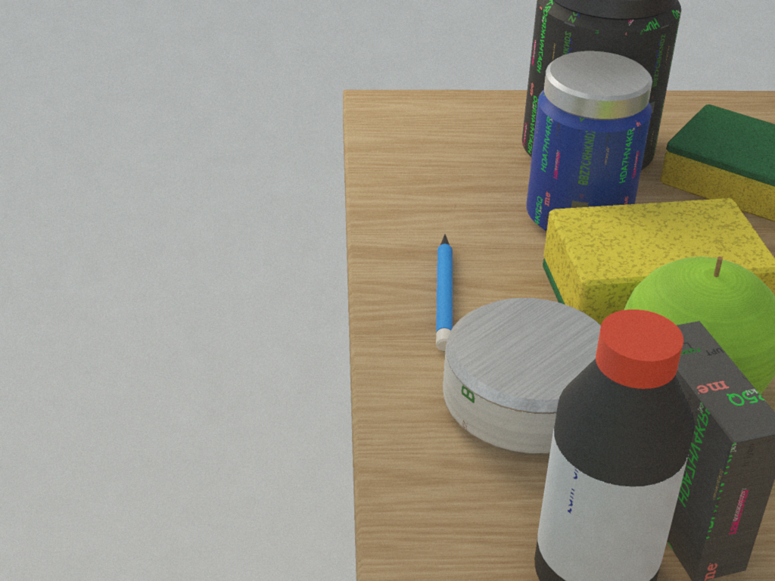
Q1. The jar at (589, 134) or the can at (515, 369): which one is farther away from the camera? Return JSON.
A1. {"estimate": "jar"}

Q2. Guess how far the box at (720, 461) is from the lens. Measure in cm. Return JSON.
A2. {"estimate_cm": 46}

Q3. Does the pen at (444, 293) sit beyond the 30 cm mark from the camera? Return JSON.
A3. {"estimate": true}

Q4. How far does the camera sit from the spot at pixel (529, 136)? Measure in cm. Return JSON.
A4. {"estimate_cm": 77}

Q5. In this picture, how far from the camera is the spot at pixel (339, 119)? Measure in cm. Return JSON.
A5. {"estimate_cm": 254}

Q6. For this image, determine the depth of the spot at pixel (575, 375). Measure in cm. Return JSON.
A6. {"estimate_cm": 55}

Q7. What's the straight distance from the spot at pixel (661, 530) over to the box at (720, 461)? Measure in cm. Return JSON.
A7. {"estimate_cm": 4}

